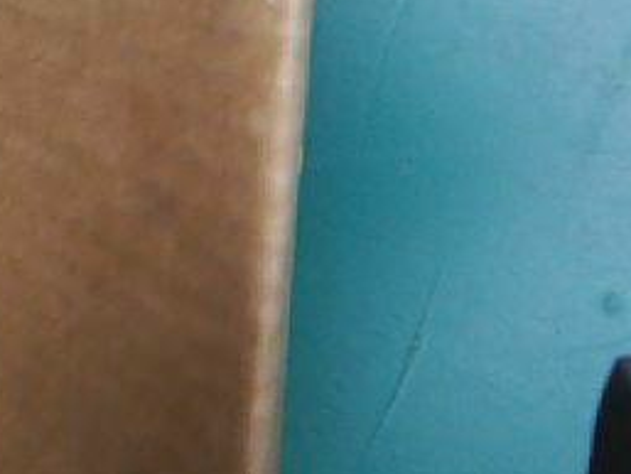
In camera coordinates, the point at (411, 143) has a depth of 21.9cm.
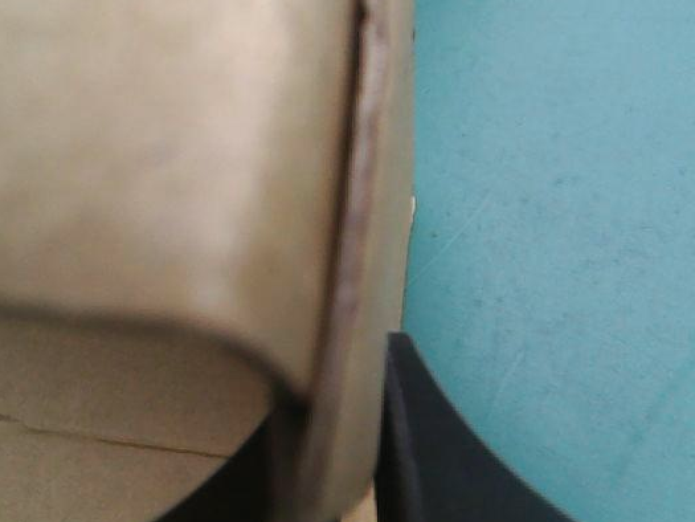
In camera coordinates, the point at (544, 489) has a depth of 20.0cm.
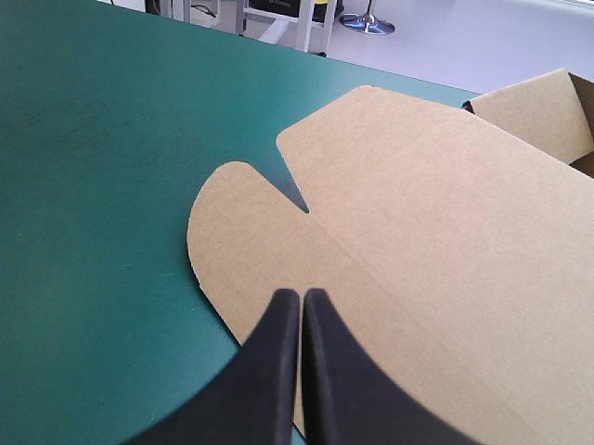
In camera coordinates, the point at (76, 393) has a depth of 26.4cm.
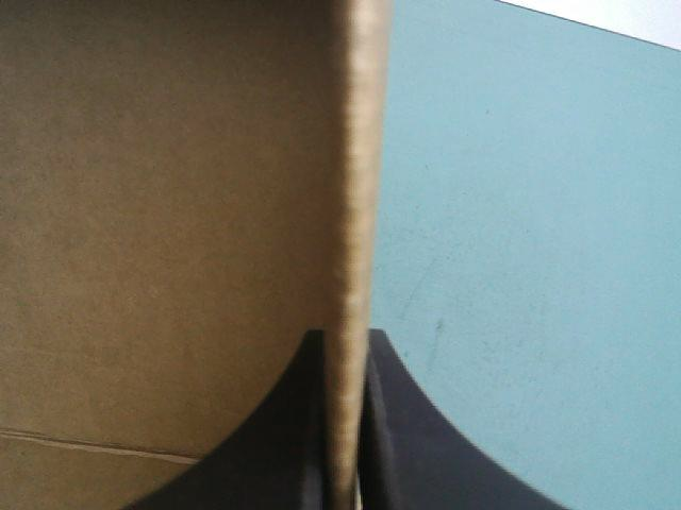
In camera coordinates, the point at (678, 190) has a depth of 49.8cm.
